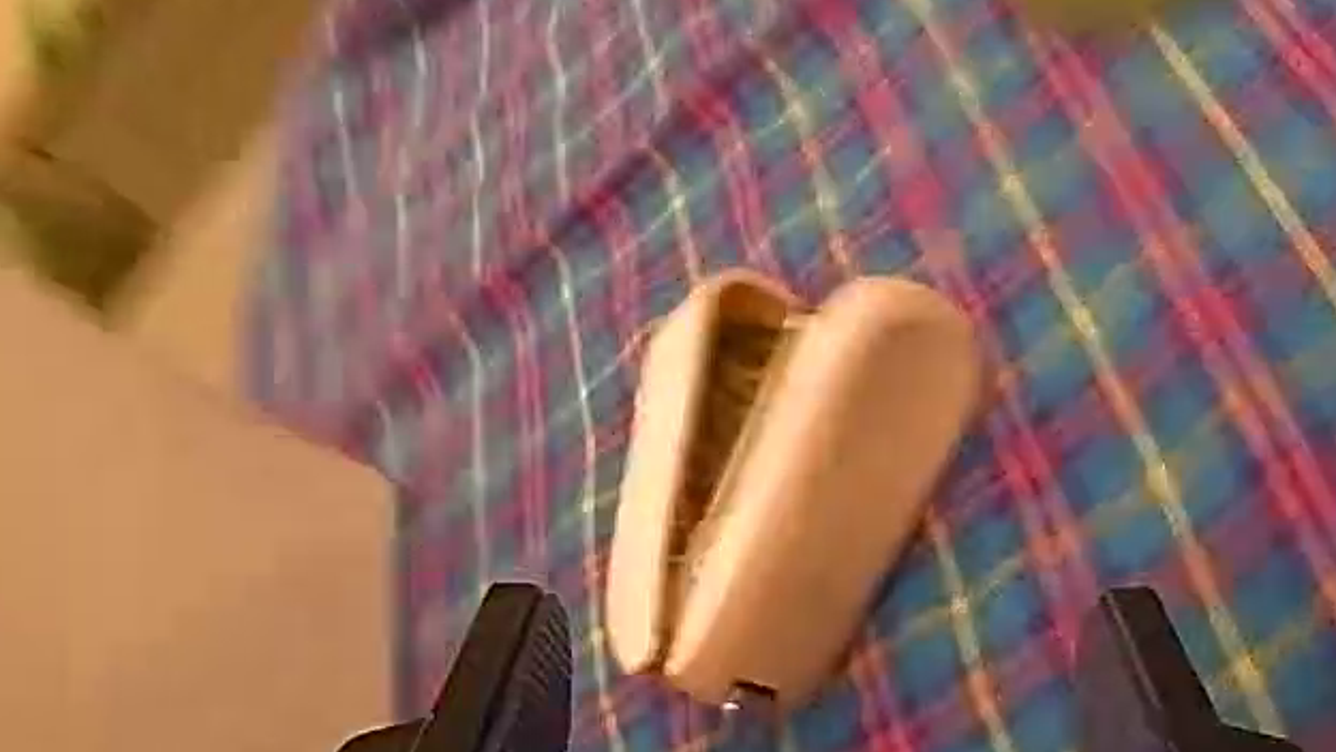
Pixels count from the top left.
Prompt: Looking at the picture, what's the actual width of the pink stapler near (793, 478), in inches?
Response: Approx. 1.4 in.

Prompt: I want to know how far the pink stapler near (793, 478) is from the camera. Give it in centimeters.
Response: Approx. 14.5 cm.

